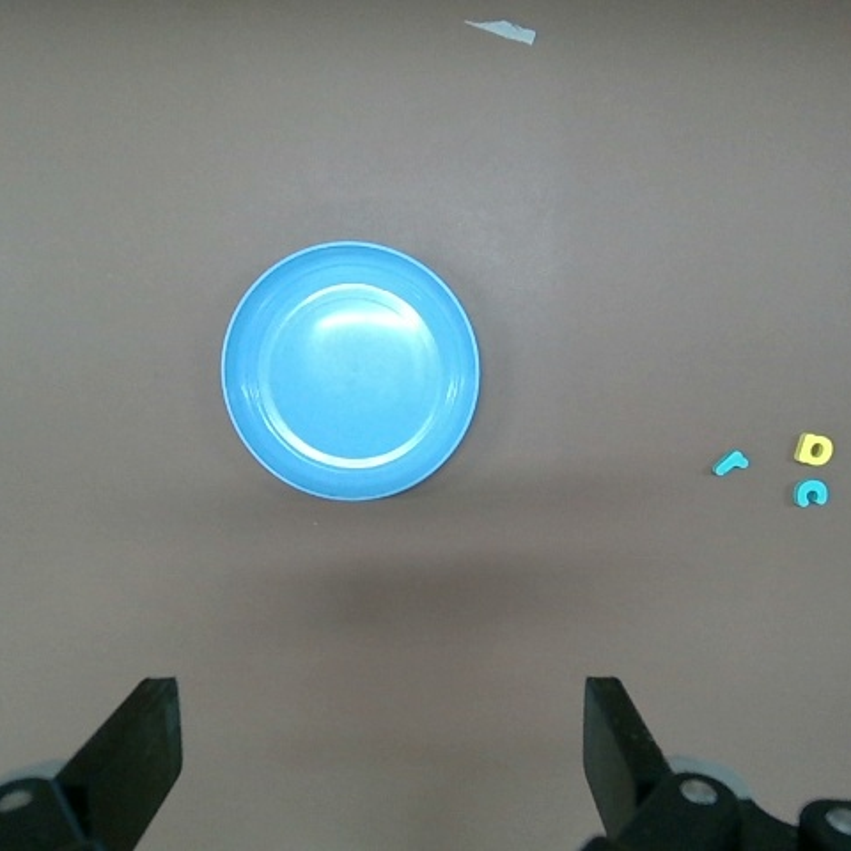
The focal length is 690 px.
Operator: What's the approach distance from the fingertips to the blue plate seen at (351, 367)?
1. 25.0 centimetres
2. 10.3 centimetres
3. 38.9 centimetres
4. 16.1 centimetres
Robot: 3
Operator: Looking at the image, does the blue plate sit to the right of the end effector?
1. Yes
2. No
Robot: 2
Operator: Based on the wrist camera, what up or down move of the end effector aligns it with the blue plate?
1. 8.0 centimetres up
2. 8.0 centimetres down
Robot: 1
